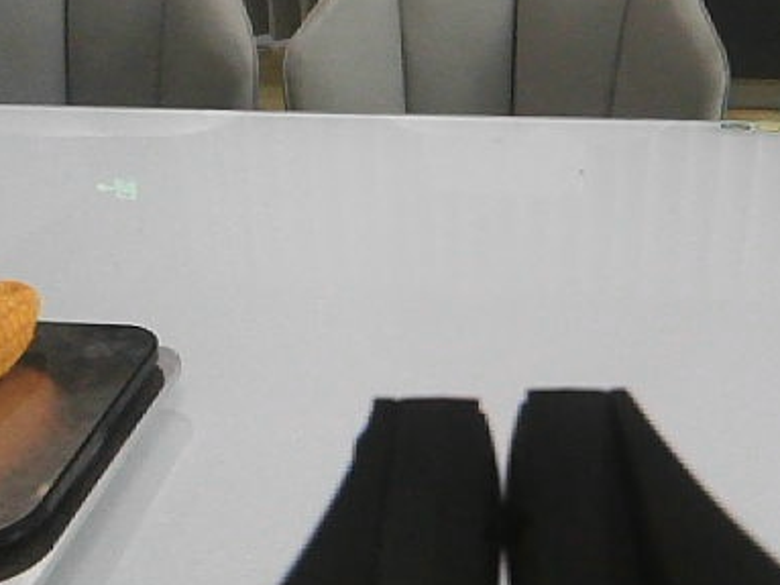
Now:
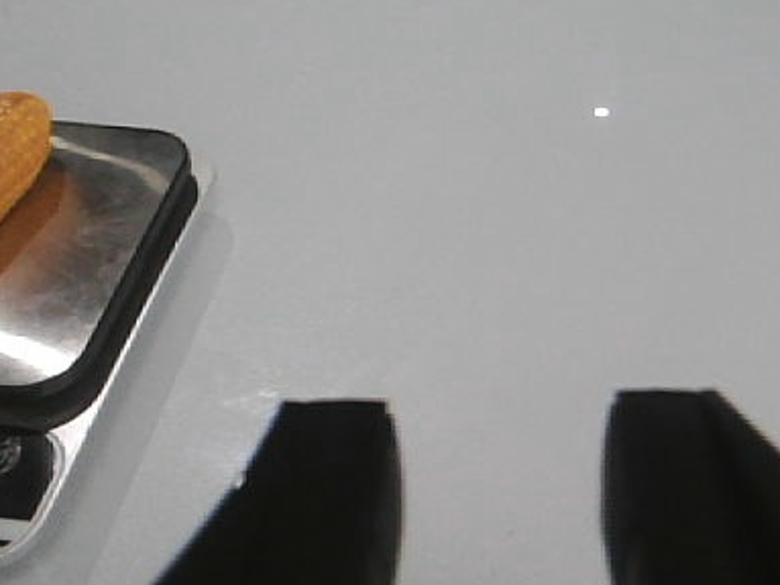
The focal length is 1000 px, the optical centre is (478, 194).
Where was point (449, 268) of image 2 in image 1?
hidden
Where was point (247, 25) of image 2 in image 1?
[220, 262]
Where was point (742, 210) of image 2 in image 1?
[687, 398]
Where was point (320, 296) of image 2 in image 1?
[277, 479]
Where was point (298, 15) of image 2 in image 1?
[269, 253]
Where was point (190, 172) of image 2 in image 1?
[156, 363]
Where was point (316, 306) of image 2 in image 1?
[273, 487]
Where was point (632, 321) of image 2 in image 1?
hidden
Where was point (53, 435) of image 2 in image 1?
out of view
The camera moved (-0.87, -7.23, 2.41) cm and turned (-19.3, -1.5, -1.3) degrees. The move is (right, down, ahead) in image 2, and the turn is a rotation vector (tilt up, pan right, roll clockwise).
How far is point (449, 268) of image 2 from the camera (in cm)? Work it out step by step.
Same point in image 1: hidden, so can't triangulate
Depth: about 43.7 cm
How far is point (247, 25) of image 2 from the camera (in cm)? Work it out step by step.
Same point in image 1: (220, 262)
Lens distortion: small
Corrected for the turn = (220, 262) rotated by (19.3, 1.5, 1.3) degrees = (242, -87)
Disparity in y = -87 - 25 = -112 px
Pixels from centre = -87 - 194 = -281 px
Depth = (focal length * move down - pixels from centre * move ahead) / disparity = (1000 * (-7.23) - (-281) * 2.41) / (-112) = (-7230 - (-677.21)) / (-112) = -6552.79 / (-112) = 58.5 cm
